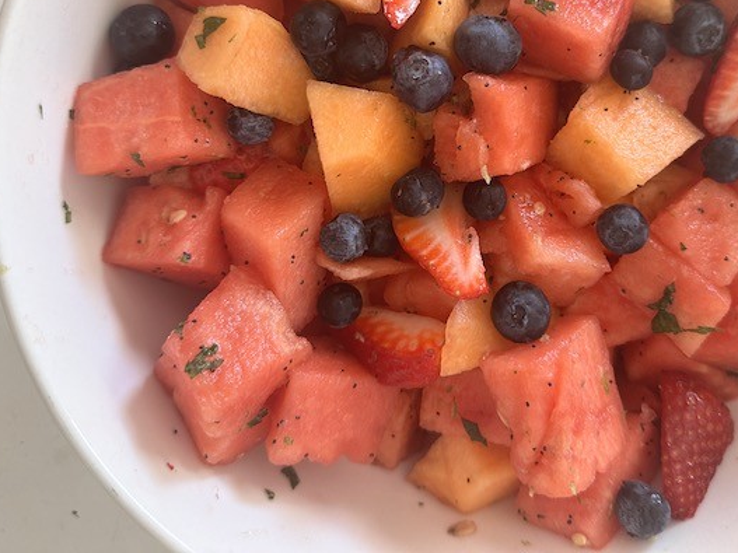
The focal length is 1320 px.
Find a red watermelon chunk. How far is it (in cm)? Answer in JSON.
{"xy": [230, 364], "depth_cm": 27.7}
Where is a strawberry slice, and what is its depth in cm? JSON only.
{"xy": [691, 440], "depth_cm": 29.2}
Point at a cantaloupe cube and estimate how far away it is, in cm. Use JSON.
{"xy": [619, 139], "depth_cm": 28.4}
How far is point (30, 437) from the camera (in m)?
0.318
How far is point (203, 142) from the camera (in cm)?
28.4
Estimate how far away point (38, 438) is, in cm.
31.8
